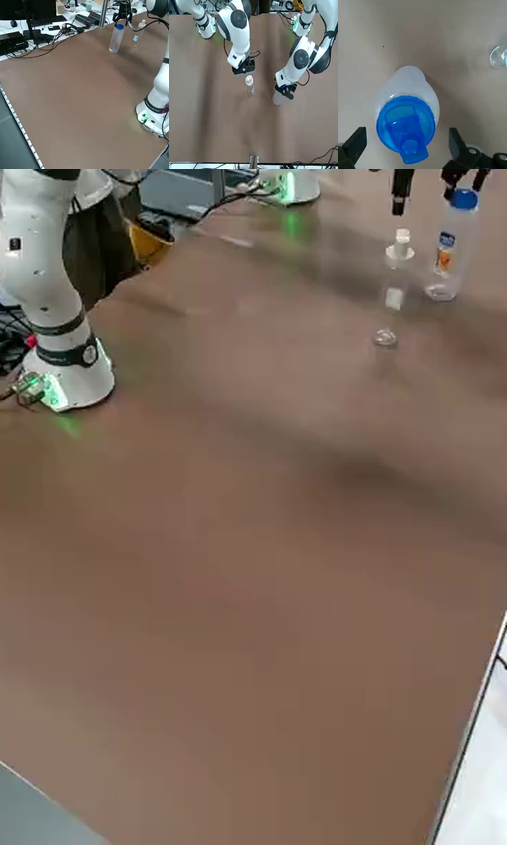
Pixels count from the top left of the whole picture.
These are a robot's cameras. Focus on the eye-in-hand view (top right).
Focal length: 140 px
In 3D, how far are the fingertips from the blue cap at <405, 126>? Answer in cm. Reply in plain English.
The blue cap at <405, 126> is located 2.3 cm from the end effector's fingertips.
